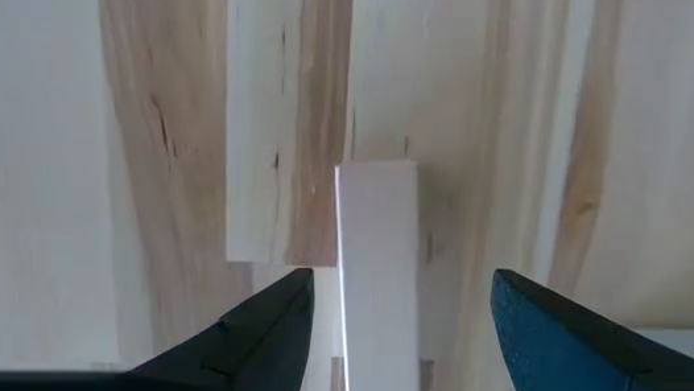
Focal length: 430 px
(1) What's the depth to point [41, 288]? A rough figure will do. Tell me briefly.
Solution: Approximately 7 inches.
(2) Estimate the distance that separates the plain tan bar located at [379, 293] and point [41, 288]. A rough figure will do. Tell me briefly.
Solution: Somewhere around 5 inches.
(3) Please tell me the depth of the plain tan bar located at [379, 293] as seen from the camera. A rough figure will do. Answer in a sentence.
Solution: The plain tan bar located at [379, 293] sits about 7 inches away.
